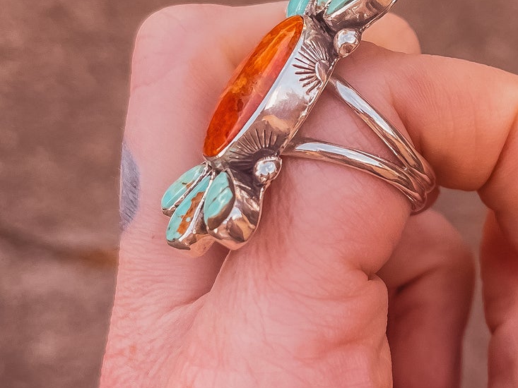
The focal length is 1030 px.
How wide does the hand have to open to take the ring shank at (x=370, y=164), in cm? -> 0.7 cm
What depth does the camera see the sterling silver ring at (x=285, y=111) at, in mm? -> 134 mm
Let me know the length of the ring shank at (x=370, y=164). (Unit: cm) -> 2.0 cm
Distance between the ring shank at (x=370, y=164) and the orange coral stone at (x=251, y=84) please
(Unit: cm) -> 1.9 cm
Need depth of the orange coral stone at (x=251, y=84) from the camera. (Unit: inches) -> 5.4 in
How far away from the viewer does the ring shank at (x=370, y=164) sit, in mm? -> 138 mm
